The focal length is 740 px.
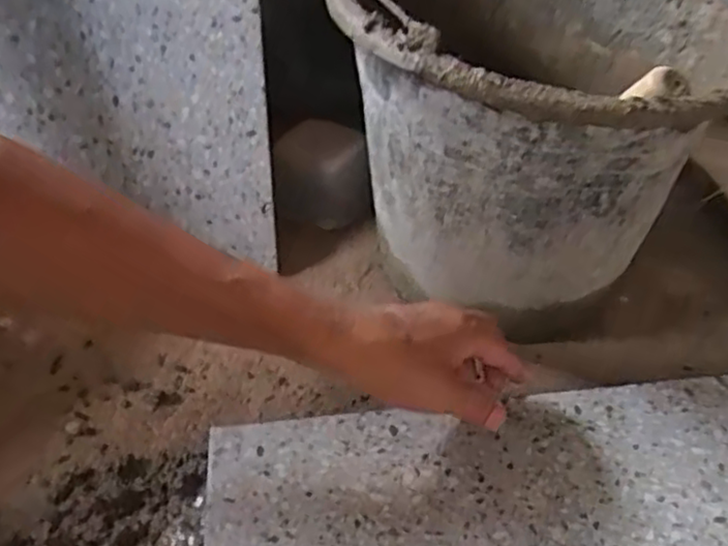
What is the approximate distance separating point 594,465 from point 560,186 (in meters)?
0.201

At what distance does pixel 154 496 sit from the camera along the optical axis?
51.9 centimetres

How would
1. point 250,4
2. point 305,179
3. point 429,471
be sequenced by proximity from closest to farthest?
point 429,471 < point 250,4 < point 305,179

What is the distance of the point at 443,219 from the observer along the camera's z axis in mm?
575

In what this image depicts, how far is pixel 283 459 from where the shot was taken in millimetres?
523

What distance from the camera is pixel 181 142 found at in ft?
2.201

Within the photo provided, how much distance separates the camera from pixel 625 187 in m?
0.515

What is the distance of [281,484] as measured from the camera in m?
0.506

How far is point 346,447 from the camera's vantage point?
20.90 inches

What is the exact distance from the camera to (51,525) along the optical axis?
0.510m

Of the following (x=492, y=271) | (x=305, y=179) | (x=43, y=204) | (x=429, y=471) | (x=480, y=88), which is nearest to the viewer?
(x=43, y=204)

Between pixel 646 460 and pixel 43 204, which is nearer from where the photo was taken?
pixel 43 204

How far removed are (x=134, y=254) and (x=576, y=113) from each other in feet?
0.891

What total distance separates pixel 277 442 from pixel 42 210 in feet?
0.727

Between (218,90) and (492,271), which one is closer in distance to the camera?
(492,271)

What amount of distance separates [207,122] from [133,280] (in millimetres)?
273

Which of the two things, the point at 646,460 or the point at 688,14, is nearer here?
the point at 646,460

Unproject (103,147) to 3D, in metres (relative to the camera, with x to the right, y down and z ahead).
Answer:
(-0.221, -0.108, 0.666)

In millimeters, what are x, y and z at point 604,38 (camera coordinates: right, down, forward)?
(238, -232, 720)

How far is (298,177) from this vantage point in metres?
0.740

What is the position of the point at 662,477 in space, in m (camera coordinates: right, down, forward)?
(0.212, 0.145, 0.507)

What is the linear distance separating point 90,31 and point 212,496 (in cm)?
40.1

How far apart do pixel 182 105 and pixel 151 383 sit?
9.43 inches
